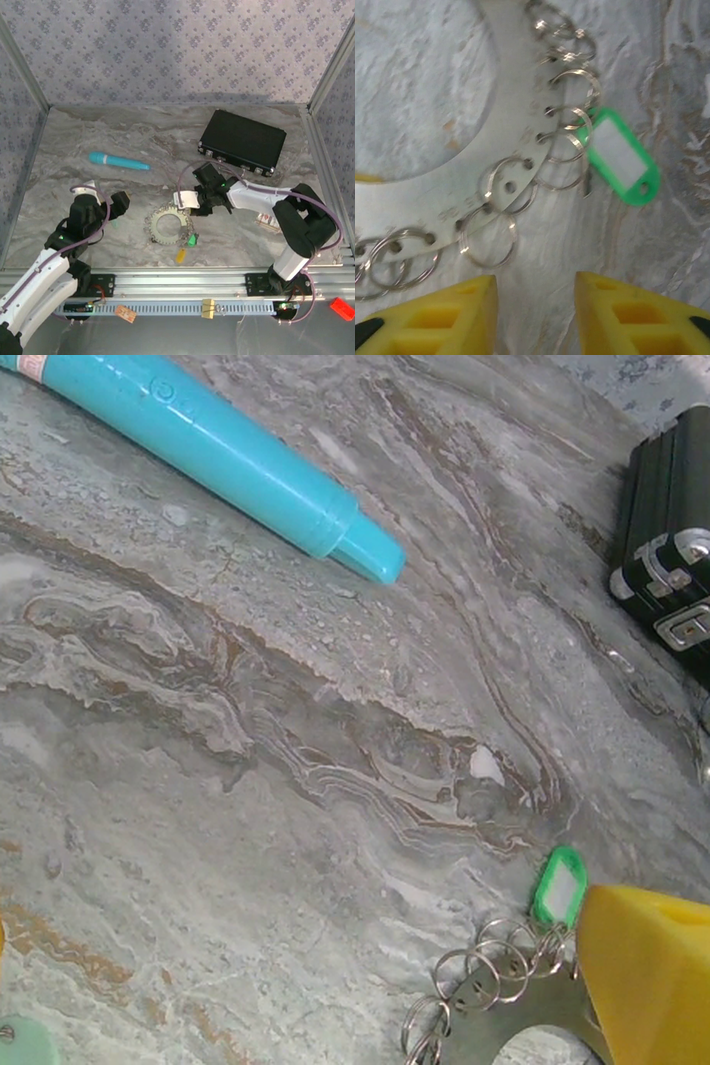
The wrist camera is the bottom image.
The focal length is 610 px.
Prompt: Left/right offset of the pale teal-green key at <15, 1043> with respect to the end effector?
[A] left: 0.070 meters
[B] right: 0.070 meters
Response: A

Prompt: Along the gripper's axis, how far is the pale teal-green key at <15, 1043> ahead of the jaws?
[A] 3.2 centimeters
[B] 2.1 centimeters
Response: A

